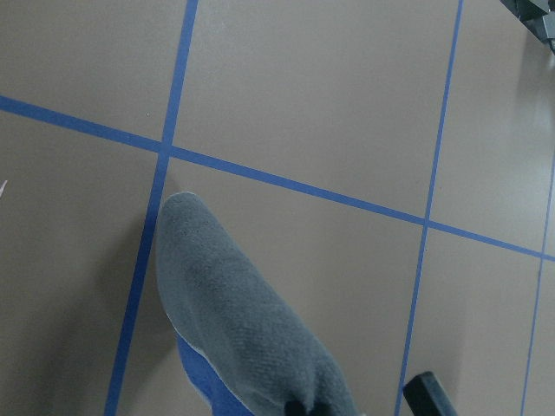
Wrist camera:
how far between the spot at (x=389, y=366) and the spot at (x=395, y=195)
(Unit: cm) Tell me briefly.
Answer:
approx 23.4cm
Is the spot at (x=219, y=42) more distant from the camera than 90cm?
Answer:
No.
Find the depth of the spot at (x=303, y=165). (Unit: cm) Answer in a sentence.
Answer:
The depth is 45.0cm.
